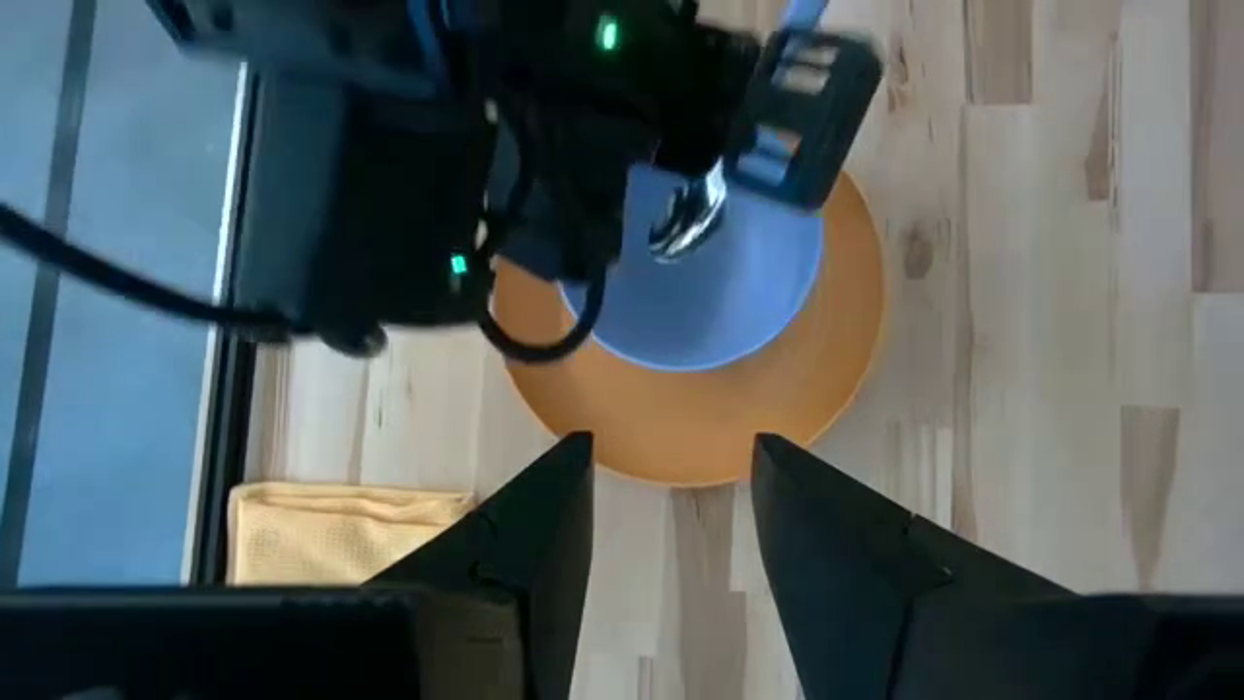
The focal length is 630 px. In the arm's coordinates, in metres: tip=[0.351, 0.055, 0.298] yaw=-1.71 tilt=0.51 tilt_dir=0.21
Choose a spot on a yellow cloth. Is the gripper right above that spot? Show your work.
Yellow cloth: at (317, 533)
Going straight down, the gripper lands at: (734, 446)
Offset right in the picture ~ -0.286 m
Offset up in the picture ~ -0.059 m
Picture right, in the arm's axes = (cos(yaw), sin(yaw)) = (cos(-1.71), sin(-1.71)) = (-0.139, -0.990)
Picture up, in the arm's axes = (-sin(yaw), cos(yaw)) = (0.990, -0.139)
Move = offset right * picture right + offset up * picture up = -0.286 * (-0.139, -0.990) + (-0.059) * (0.990, -0.139) = (-0.019, 0.291) m
Goal = tip + move = (0.351, 0.055) + (-0.019, 0.291) = (0.332, 0.346) m
Distance to move = sqrt((-0.019)**2 + 0.291**2) = 0.292 m
Lined up (within 0.02 m)? 0.292 >= 0.02, so no
